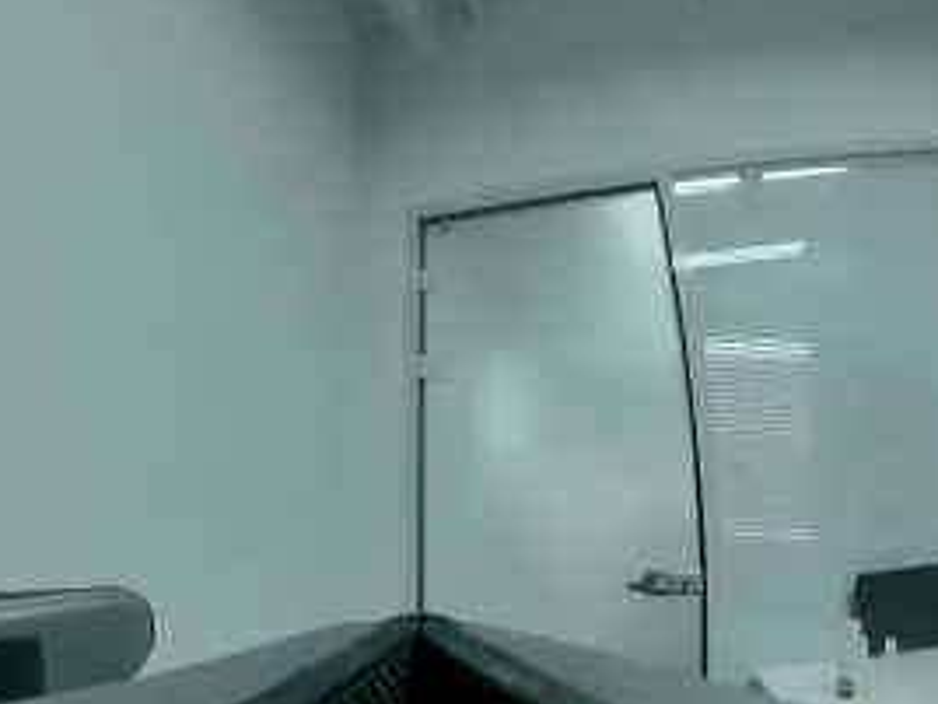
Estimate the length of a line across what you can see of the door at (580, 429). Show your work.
Real span ≈ 91.7 cm
Edge pixels: (419, 432), (695, 428)
Span in pixels = sqrt((695 - 419)^2 + (432 - 428)^2) = 276 px
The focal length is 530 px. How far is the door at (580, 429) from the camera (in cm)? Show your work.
Distance from the camera = focal length * real span / span in pixels = 530 * 91.7 / 276 = 176.1 cm
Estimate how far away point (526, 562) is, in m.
1.61
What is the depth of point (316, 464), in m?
1.70
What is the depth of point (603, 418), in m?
1.64
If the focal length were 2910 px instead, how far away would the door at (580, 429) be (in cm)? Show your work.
Distance from the camera = focal length * real span / span in pixels = 2910 * 91.7 / 276 = 966.8 cm
